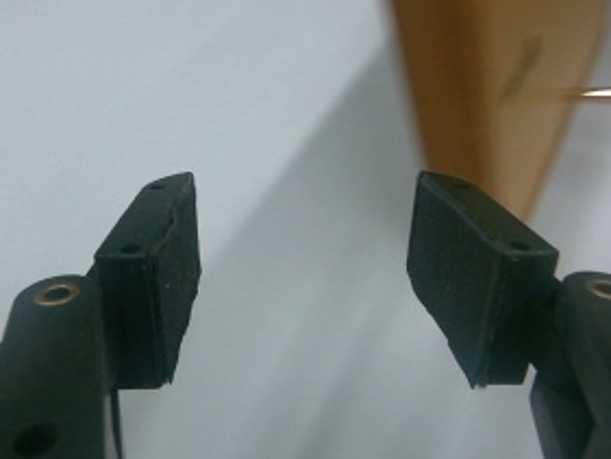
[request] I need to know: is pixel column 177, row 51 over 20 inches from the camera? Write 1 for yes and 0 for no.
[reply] 0
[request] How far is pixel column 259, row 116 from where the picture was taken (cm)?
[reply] 23.8 centimeters
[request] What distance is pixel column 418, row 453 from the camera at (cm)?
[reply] 14.0 centimeters
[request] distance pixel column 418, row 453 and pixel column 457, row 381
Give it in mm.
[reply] 26 millimeters
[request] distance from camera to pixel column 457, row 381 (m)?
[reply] 0.153 meters
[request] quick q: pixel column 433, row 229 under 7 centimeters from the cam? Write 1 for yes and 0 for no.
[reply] 0
